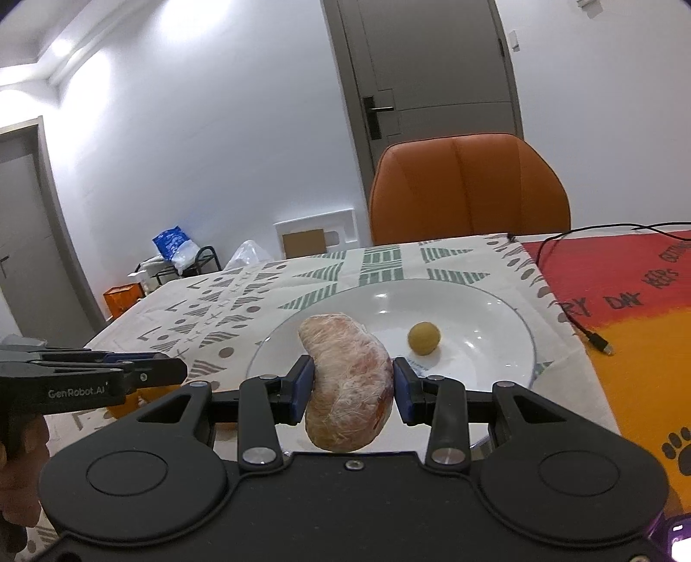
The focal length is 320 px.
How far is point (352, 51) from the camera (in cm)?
132.1
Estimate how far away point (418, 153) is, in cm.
69.9
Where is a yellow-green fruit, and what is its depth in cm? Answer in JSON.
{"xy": [423, 336], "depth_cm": 25.2}
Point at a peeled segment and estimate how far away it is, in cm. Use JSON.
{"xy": [349, 408], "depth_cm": 11.3}
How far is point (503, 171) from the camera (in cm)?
67.0
